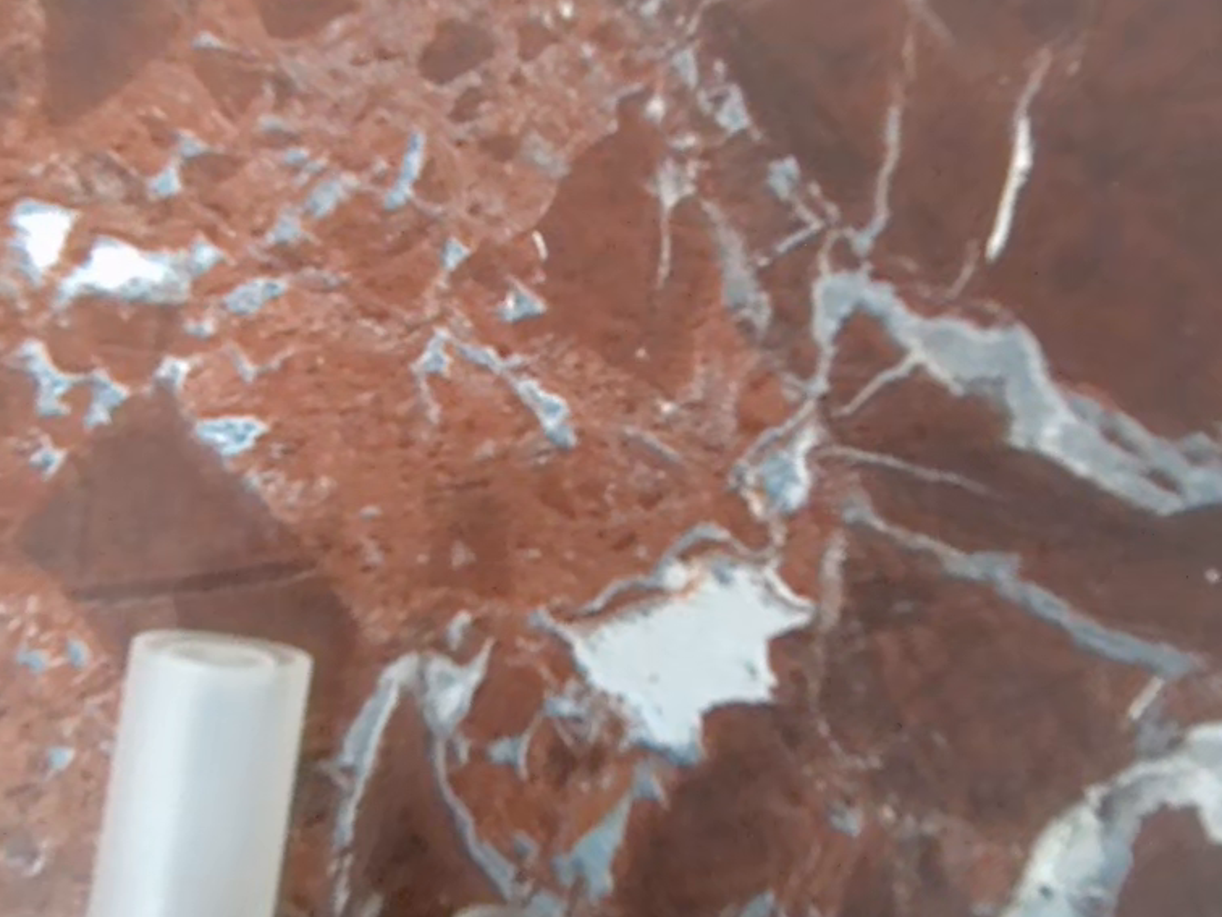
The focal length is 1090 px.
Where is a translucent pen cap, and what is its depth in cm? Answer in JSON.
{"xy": [215, 694], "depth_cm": 9.0}
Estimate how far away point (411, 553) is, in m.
0.10
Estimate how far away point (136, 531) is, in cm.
10.2
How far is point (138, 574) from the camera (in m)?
0.10
